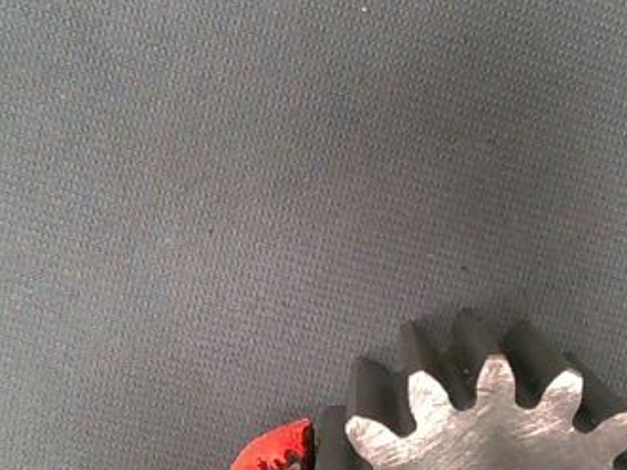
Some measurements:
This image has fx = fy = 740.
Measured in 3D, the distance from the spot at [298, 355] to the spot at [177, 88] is 1.5 in.
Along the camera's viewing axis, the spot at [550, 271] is 3.9 in out.
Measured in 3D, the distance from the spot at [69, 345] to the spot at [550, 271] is 2.6 in.
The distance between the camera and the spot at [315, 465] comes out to 3.3 in.
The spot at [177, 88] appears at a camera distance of 3.9 in.
